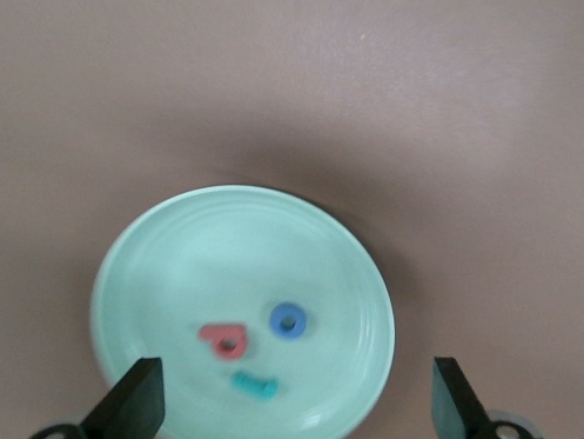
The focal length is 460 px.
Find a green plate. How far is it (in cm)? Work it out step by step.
Location: (136, 260)
Opposite edges: (142, 216), (347, 435)
Size in pixels = √((347 − 142)² + (435 − 216)²) = 300 px
Real size ≈ 19.9 cm
Distance = focal length × real size / size in pixels = 460 × 19.9 / 300 = 30.5 cm
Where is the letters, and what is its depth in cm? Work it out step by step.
Location: (237, 333)
Opposite edges: (209, 341), (247, 341)
Size in pixels = 247 − 209 = 38 px
Real size ≈ 2.7 cm
Distance = focal length × real size / size in pixels = 460 × 2.7 / 38 = 32.7 cm
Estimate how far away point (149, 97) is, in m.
0.295
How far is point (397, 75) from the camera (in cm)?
28.3
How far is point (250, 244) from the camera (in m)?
0.309
